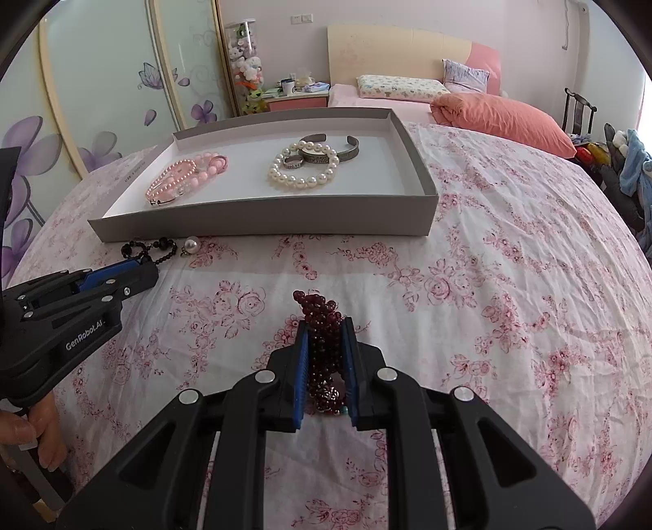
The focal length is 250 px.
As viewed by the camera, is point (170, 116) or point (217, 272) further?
point (170, 116)

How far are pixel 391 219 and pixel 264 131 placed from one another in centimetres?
24.2

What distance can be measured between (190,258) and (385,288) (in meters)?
0.141

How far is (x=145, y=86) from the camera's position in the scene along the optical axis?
0.828 metres

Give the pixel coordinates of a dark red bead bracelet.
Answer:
(321, 326)

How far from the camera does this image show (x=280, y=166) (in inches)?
9.45

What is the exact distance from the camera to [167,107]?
41.87 inches

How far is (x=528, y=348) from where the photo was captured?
106 millimetres

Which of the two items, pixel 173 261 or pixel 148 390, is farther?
pixel 173 261

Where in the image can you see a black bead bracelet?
(144, 249)

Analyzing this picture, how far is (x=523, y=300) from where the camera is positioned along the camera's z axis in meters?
0.127

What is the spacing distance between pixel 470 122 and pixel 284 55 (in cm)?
164.8

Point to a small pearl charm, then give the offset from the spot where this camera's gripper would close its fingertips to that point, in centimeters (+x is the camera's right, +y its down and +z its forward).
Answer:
[191,244], offset (-10.1, -5.2, 3.9)

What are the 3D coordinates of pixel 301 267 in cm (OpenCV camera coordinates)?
(-1.5, 0.2, 15.8)

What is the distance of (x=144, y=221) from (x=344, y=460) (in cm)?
21.6

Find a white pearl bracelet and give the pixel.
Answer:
[303,169]

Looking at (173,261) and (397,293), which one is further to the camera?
(173,261)

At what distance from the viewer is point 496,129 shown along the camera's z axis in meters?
0.755

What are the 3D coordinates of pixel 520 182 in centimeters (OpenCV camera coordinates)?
(22.6, -9.5, 21.6)

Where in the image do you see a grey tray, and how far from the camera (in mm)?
(261, 224), 167 mm

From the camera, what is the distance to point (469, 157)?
0.244 meters

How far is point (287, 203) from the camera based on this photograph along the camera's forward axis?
0.151 meters
